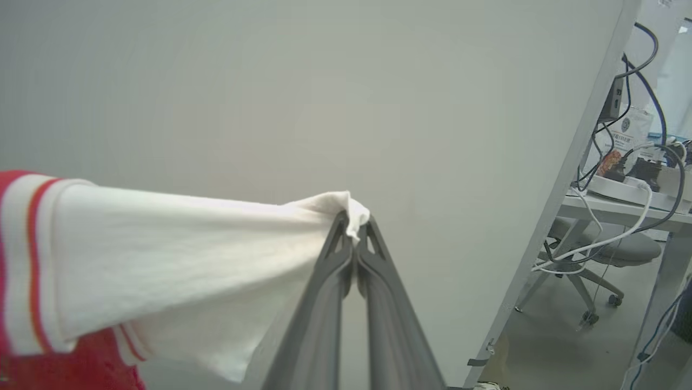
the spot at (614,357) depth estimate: 45.1 in
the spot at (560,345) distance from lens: 46.5 in
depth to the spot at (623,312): 57.1 in
